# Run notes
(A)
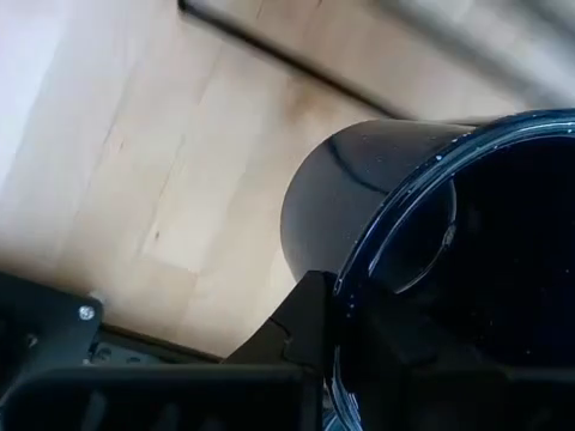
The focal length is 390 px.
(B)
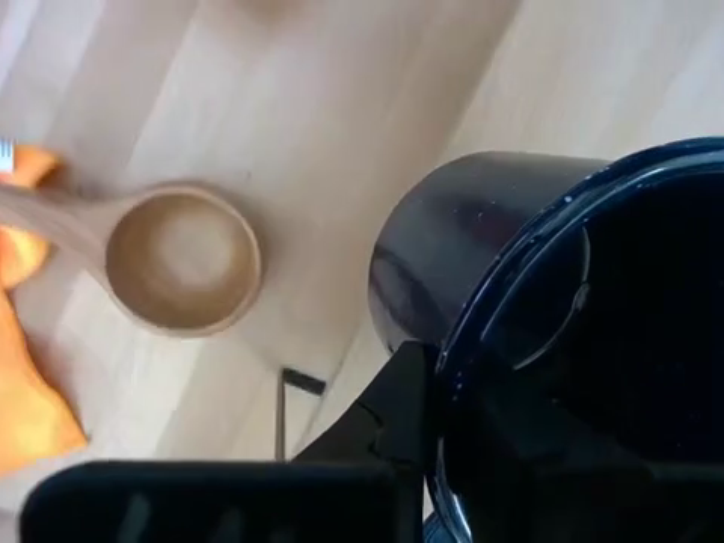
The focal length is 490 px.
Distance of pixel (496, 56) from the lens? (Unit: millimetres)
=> Approx. 362 mm
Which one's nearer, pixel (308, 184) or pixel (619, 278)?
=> Pixel (619, 278)
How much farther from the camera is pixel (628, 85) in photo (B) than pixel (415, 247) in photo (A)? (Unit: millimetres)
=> 217 mm
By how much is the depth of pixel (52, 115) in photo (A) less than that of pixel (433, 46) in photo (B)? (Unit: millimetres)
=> 94 mm
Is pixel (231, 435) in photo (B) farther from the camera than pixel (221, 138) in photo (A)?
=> Yes
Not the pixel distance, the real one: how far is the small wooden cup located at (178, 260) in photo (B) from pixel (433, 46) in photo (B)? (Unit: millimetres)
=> Approx. 233 mm
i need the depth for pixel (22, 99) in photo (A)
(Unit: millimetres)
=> Approx. 253 mm
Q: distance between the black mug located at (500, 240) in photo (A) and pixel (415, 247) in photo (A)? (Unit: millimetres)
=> Approx. 33 mm
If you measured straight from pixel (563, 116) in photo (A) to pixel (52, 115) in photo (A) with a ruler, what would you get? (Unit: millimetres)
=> Approx. 283 mm
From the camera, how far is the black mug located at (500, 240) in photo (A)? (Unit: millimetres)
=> Approx. 152 mm
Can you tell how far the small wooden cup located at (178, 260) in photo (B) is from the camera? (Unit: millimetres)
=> Approx. 316 mm
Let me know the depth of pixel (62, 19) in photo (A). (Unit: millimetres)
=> Approx. 251 mm
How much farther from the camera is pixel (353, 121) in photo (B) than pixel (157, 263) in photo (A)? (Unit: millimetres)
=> 59 mm
